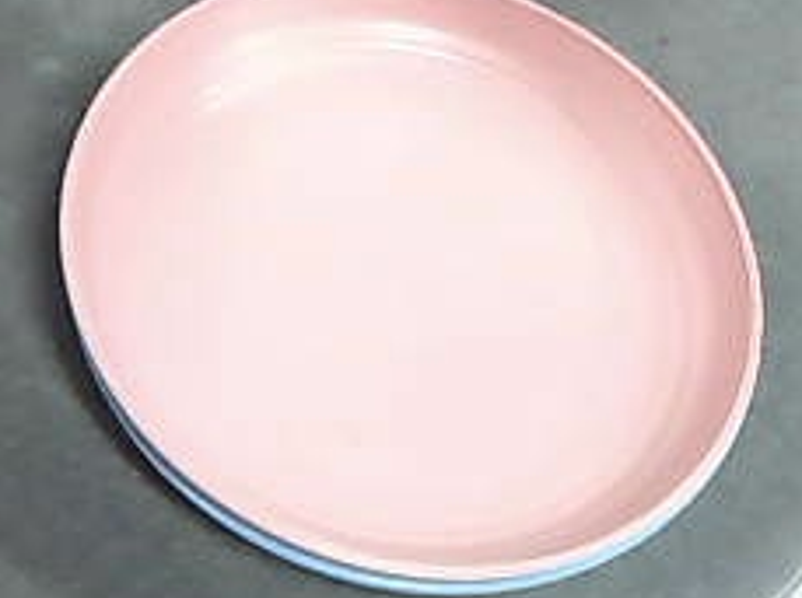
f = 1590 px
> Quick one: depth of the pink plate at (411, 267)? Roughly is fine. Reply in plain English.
The estimated depth of the pink plate at (411, 267) from the camera is 48 cm.
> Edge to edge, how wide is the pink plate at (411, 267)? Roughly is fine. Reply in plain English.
Measured across, the pink plate at (411, 267) comes to 20 cm.
